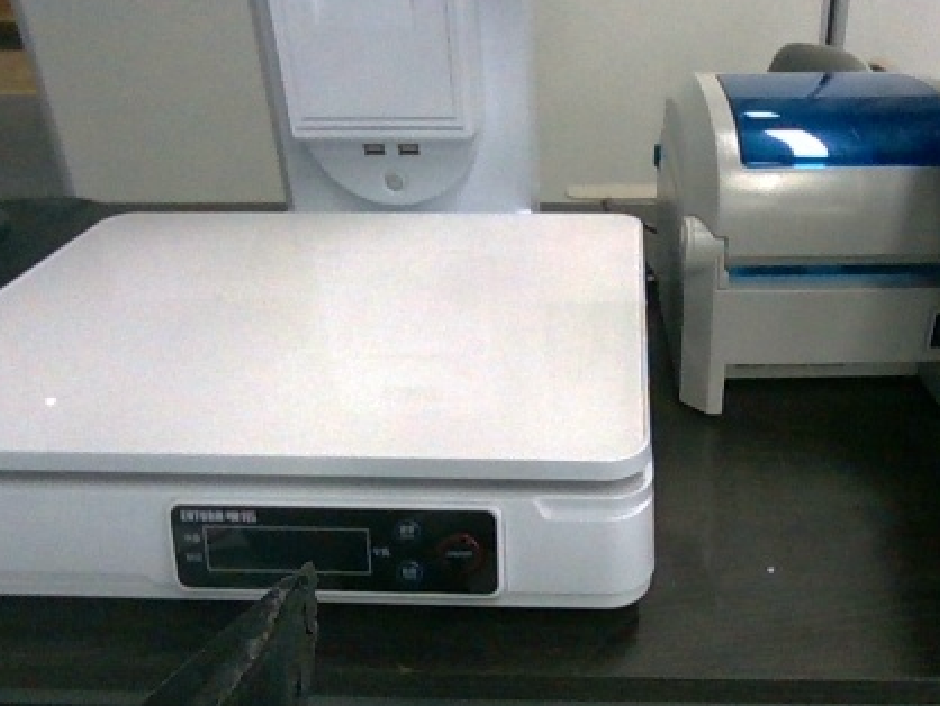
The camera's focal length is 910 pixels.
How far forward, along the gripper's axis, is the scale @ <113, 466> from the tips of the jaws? 0.214 metres
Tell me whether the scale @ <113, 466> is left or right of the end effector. left
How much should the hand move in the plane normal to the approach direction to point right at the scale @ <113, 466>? left 0.202 metres, down 0.133 metres
